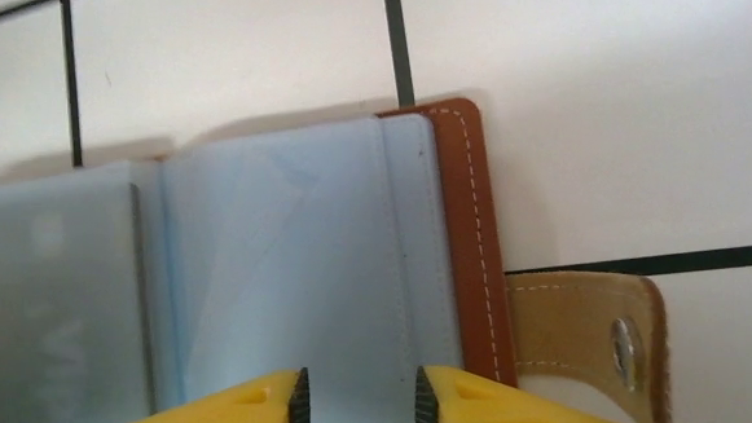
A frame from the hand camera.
With respect to the fingers, the metal snap is located on the right.
